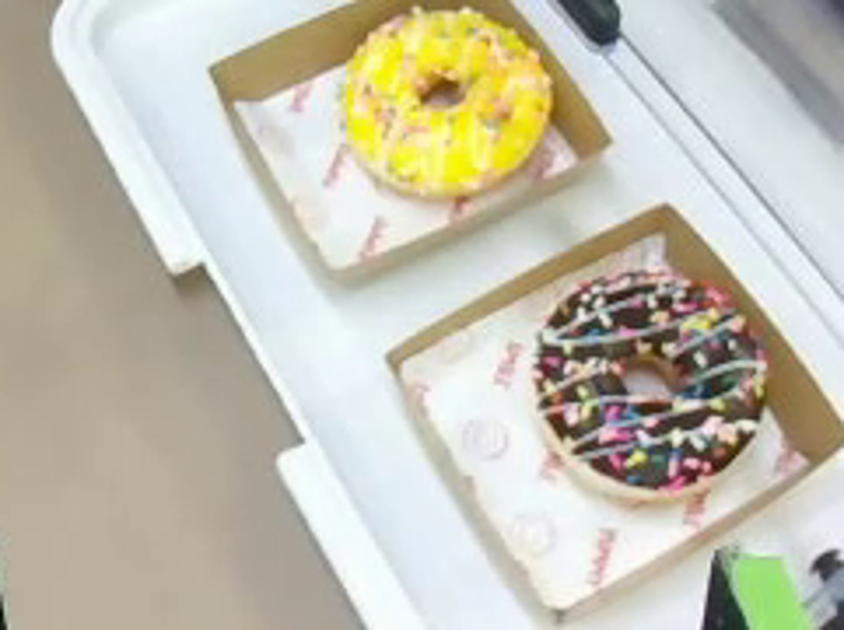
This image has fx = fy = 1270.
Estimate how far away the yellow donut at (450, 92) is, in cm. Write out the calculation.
Physical size ≈ 9.2 cm
Edges: (344, 105), (548, 105)
Apparent size = 548 − 344 = 204 px
Distance = focal length × physical size ÷ apparent size = 1270 × 9.2 ÷ 204 = 57.3 cm
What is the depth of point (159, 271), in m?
0.57
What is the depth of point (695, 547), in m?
0.46
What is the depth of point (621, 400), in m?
0.47
